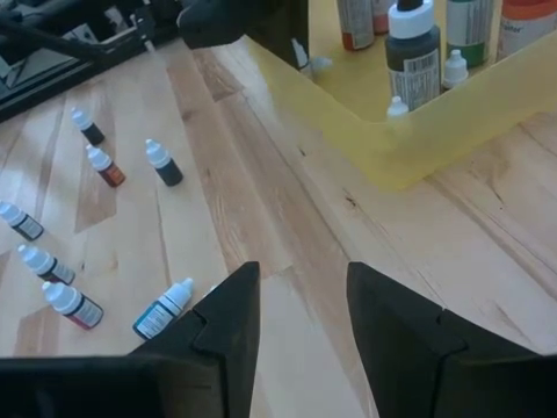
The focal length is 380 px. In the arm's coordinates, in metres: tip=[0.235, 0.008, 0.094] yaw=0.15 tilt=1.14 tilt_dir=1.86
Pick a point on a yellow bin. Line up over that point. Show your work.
Yellow bin: at (399, 149)
Going straight down, the gripper lands at: (356, 397)
Offset right in the picture ~ 0.052 m
Offset up in the picture ~ 0.124 m
Picture right, in the arm's axes = (cos(yaw), sin(yaw)) = (cos(0.15), sin(0.15)) = (0.989, 0.149)
Picture up, in the arm's axes = (-sin(yaw), cos(yaw)) = (-0.149, 0.989)
Move = offset right * picture right + offset up * picture up = 0.052 * (0.989, 0.149) + 0.124 * (-0.149, 0.989) = (0.033, 0.130) m
New position = tip + move = (0.235, 0.008) + (0.033, 0.130) = (0.268, 0.138) m
Length of the move = sqrt(0.033**2 + 0.130**2) = 0.134 m
Lined up to begin with (within 0.02 m)? 0.134 >= 0.02, so no
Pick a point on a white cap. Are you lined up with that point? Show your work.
White cap: at (412, 22)
Going straight down, the gripper lands at: (356, 397)
Offset right in the picture ~ 0.078 m
Offset up in the picture ~ 0.187 m
Picture right, in the arm's axes = (cos(yaw), sin(yaw)) = (cos(0.15), sin(0.15)) = (0.989, 0.149)
Picture up, in the arm's axes = (-sin(yaw), cos(yaw)) = (-0.149, 0.989)
Move = offset right * picture right + offset up * picture up = 0.078 * (0.989, 0.149) + 0.187 * (-0.149, 0.989) = (0.049, 0.197) m
New position = tip + move = (0.235, 0.008) + (0.049, 0.197) = (0.284, 0.205) m
Length of the move = sqrt(0.049**2 + 0.197**2) = 0.203 m
Lined up (within 0.02 m)? 0.203 >= 0.02, so no
